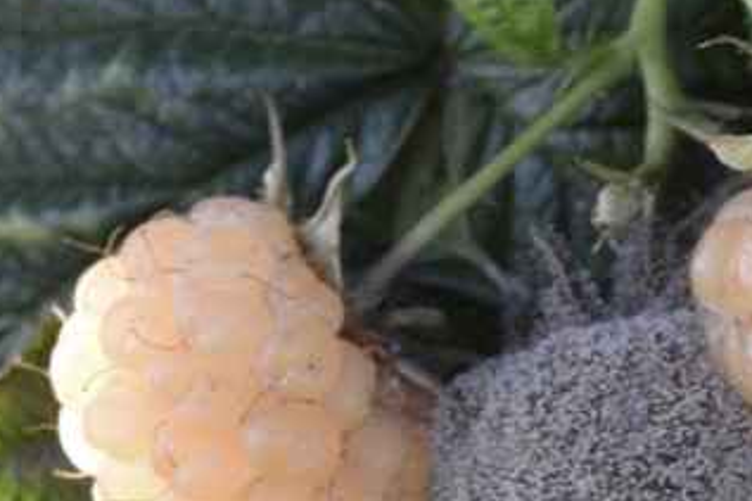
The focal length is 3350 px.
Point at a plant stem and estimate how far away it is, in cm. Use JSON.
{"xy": [494, 172], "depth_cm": 14.8}
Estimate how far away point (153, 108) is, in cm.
16.7
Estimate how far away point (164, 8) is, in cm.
16.8
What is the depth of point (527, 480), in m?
0.145
